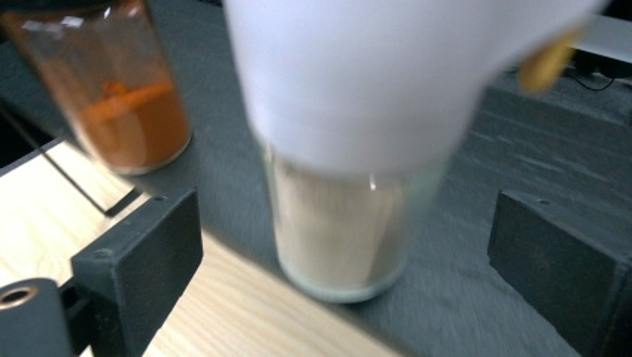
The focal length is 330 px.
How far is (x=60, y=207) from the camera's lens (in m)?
0.43

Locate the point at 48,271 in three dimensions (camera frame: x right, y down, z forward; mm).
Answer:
(-309, 108, 372)

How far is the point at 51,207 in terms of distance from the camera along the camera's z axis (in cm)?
42.9

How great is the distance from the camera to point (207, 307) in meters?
0.34

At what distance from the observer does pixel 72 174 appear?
467 millimetres

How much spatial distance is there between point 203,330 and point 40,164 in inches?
14.88

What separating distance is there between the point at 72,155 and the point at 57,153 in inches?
0.97

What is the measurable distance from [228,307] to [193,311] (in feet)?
0.12

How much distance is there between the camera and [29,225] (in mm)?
412

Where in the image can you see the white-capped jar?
(351, 185)

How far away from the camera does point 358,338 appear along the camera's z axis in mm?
317

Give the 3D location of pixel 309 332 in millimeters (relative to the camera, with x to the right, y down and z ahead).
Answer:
(-6, 154, 321)

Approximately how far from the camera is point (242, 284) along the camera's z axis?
0.35m

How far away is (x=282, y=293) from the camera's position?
347mm

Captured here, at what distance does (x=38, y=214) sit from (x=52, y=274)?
0.340 ft
